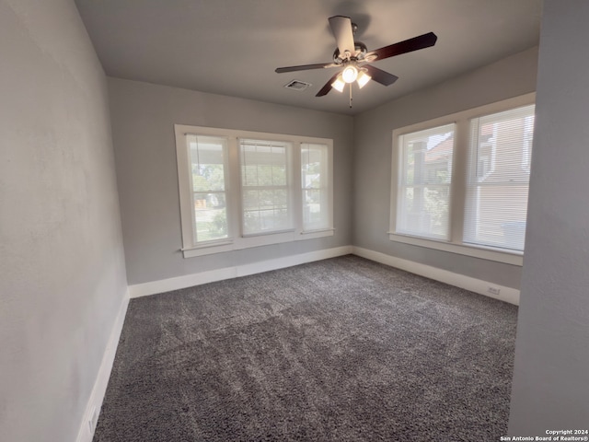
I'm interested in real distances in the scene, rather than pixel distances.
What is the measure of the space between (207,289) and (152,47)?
2737mm

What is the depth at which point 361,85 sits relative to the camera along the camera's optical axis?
2.37 m

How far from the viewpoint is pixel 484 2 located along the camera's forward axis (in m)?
1.83

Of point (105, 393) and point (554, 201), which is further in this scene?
point (105, 393)

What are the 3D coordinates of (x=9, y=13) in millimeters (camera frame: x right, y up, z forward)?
(-1060, 772, 938)

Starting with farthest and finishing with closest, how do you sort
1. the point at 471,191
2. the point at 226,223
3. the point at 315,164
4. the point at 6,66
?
the point at 315,164
the point at 226,223
the point at 471,191
the point at 6,66

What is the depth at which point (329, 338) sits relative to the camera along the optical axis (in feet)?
7.34

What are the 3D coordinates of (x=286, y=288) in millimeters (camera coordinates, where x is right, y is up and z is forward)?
(-105, -906, 3377)

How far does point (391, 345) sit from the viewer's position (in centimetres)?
212

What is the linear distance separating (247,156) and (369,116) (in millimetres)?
2249

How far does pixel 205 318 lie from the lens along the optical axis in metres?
2.65

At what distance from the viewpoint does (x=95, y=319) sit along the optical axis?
5.47ft

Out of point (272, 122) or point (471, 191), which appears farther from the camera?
point (272, 122)

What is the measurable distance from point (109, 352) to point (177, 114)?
107 inches

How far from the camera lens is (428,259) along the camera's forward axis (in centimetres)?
365

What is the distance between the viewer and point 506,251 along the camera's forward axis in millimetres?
2787

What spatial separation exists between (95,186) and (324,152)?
342cm

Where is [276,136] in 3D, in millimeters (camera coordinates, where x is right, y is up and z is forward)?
(-280, 1315, 3938)

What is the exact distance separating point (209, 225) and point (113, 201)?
119 cm

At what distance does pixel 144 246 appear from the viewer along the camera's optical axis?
10.5 feet

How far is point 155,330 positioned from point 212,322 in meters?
0.53

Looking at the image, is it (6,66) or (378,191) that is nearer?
(6,66)

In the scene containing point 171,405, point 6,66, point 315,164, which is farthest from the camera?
point 315,164
